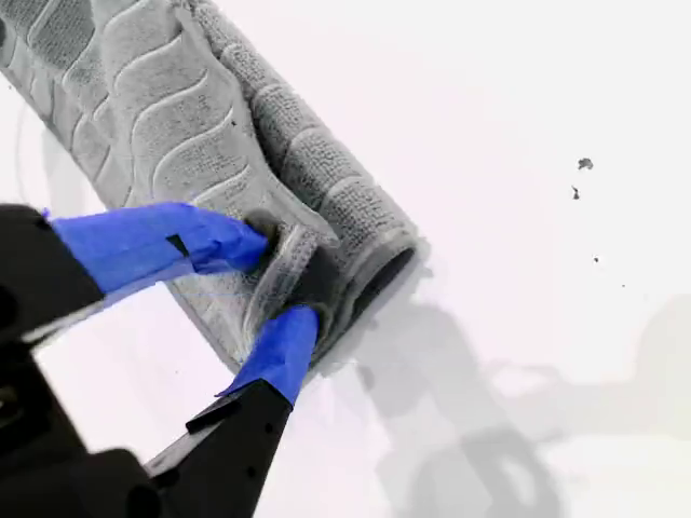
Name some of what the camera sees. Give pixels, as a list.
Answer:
- towel [140, 97]

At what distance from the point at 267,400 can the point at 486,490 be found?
0.102 m

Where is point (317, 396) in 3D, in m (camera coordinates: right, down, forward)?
(-0.013, 0.057, 0.201)

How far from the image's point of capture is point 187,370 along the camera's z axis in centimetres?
24.8

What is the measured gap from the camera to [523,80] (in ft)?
0.468

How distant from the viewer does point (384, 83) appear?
16.5 centimetres

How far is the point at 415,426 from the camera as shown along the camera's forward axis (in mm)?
180

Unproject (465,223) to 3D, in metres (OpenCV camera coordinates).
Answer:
(0.038, -0.011, 0.159)

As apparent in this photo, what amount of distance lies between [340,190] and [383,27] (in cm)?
5.5

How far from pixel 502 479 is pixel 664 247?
0.090 metres

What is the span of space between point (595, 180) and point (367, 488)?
0.140 metres

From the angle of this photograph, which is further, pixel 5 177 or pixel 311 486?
pixel 5 177

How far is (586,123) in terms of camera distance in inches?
5.35

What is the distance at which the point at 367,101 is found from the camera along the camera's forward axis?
0.558 ft

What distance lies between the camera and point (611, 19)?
0.128 m

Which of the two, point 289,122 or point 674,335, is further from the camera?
point 289,122

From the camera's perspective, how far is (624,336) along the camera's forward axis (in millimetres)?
139
